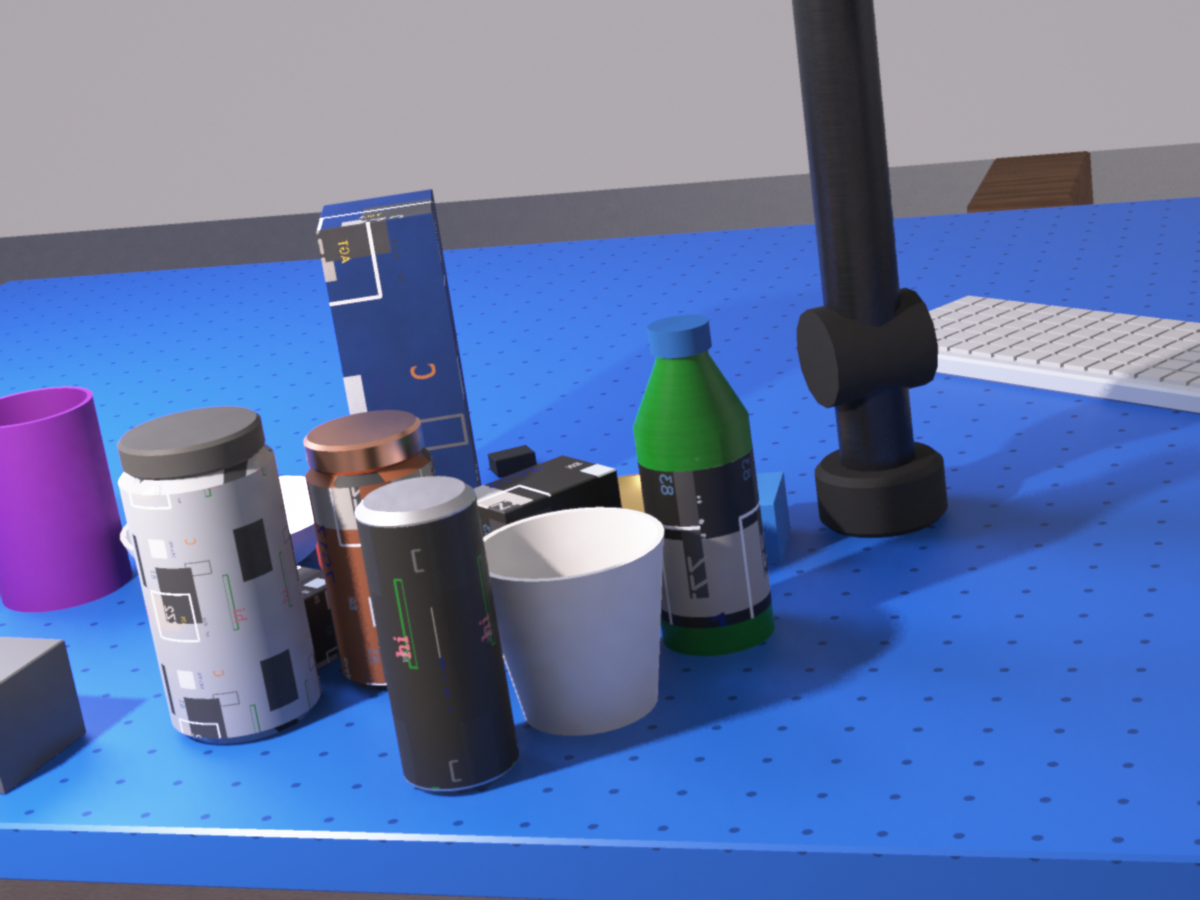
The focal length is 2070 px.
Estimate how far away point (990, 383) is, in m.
1.379
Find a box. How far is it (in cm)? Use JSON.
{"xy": [398, 320], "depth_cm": 119.0}
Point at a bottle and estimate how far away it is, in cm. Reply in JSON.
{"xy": [702, 496], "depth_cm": 99.5}
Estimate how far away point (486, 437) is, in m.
1.421
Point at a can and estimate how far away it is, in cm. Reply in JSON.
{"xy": [438, 633], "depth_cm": 89.0}
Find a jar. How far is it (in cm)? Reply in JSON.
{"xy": [218, 573], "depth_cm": 96.9}
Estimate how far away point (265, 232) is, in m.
5.907
